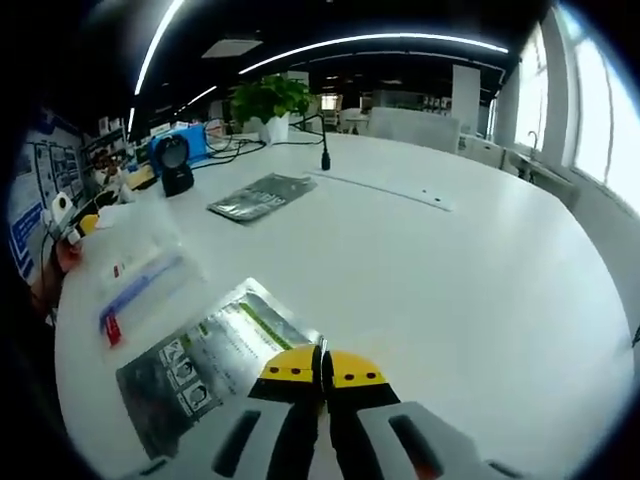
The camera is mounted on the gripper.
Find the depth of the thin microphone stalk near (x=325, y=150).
About 39.1cm.
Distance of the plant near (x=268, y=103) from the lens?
About 64.7cm.
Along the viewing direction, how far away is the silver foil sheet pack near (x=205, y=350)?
About 11.5cm.
